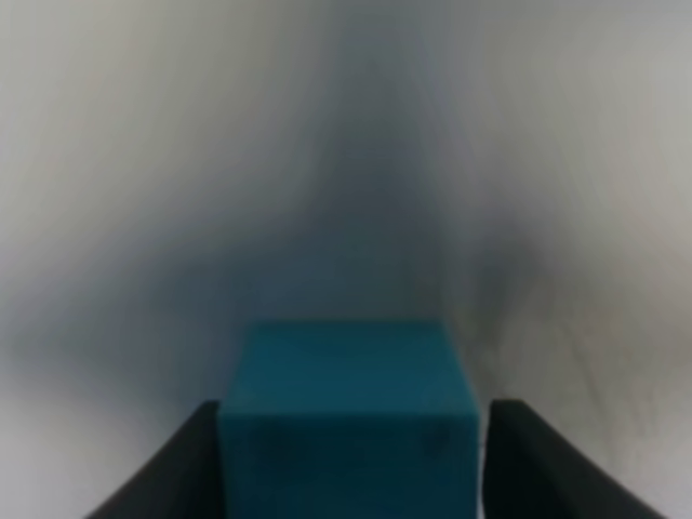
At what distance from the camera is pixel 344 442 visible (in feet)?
0.356

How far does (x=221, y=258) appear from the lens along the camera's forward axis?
5.50 inches

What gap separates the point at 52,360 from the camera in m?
0.147

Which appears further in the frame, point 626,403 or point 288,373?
point 626,403

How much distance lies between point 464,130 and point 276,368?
0.059 meters

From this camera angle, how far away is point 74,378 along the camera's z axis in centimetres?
14.8

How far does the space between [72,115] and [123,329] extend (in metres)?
0.046

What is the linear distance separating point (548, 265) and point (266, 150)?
6.3 centimetres

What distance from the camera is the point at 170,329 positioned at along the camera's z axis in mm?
144

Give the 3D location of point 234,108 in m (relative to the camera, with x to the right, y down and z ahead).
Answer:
(-0.022, -0.029, 0.131)

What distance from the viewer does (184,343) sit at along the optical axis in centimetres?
14.5

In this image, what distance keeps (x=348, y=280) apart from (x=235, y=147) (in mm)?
36

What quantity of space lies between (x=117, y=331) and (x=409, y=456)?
0.072 m

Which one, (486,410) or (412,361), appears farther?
(486,410)

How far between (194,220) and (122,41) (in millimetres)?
37

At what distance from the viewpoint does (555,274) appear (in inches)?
5.46

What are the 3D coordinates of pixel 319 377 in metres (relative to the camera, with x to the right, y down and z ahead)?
(-0.005, 0.022, 0.119)

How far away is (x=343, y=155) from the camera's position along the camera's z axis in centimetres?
13.3

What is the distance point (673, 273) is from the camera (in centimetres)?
13.8

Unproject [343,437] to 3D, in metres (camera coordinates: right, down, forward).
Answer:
(0.000, 0.030, 0.108)

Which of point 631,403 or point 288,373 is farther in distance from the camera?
point 631,403
